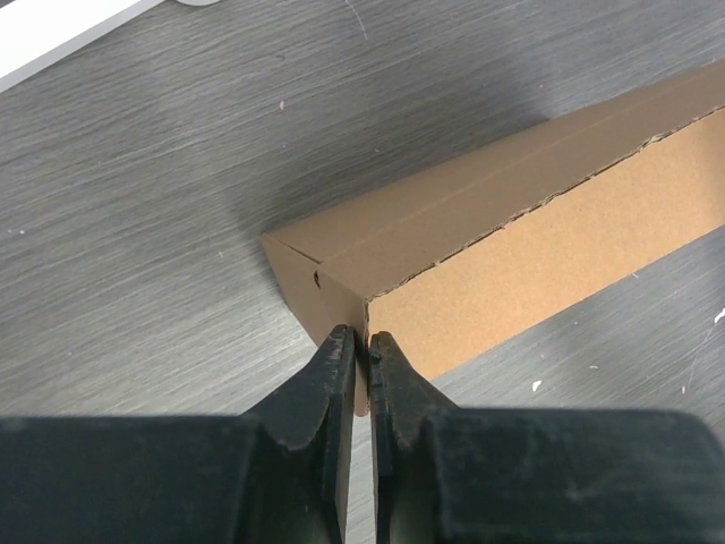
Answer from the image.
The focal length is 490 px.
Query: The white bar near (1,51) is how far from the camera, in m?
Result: It's about 0.271 m away.
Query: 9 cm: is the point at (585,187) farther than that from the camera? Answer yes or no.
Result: Yes.
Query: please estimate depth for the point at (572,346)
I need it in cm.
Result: The depth is 44.9 cm.
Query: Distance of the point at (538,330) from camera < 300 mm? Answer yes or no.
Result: No.
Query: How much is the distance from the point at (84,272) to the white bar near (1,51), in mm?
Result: Approximately 133 mm.
